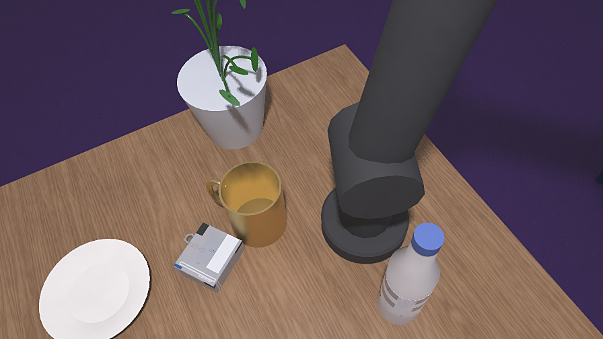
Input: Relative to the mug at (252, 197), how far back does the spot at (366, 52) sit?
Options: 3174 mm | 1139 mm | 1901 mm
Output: 1139 mm
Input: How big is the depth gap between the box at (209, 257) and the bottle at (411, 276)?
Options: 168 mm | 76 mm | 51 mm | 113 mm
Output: 168 mm
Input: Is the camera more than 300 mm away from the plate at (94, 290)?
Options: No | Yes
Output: Yes
